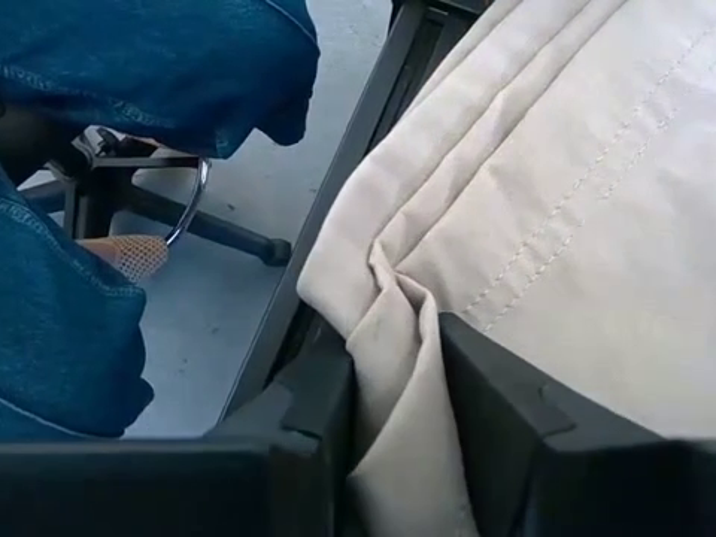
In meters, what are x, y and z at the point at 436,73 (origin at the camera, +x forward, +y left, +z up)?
(0.121, -0.019, 0.048)

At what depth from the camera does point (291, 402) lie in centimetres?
6.8

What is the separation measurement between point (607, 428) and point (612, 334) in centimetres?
6.3

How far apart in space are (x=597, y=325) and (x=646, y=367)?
0.051ft

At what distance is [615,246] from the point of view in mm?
121

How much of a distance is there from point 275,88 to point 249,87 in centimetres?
2.2

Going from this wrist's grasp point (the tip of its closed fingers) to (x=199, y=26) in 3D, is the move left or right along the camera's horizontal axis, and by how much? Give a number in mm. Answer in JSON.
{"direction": "left", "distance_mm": 120}

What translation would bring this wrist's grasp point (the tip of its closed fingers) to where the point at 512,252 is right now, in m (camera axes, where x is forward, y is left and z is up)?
(0.005, -0.029, 0.023)

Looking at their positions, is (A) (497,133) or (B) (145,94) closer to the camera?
(A) (497,133)

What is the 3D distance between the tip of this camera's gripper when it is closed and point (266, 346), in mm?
30

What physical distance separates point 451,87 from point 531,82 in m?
0.023

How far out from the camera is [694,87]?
0.432ft

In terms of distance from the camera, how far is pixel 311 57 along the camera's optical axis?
15.35 inches

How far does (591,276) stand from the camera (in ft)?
0.390

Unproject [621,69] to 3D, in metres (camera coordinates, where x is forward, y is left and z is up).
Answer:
(0.130, -0.070, 0.053)

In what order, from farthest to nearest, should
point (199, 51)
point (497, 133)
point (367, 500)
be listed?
point (199, 51)
point (497, 133)
point (367, 500)

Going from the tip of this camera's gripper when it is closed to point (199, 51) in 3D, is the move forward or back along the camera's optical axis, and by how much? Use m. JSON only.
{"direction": "forward", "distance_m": 0.238}

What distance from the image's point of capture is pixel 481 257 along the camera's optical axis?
111 millimetres

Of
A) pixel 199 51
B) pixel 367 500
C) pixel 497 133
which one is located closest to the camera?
pixel 367 500

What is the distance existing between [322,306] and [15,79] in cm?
37.2

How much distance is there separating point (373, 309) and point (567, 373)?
0.053 meters

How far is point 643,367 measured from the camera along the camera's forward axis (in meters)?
0.116

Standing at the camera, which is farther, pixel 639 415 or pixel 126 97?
pixel 126 97

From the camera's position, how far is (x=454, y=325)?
101 mm

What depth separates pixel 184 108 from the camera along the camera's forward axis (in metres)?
0.375

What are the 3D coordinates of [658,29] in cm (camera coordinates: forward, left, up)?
(13.4, -8.3, 6.6)

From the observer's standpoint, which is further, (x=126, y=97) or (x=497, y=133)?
(x=126, y=97)
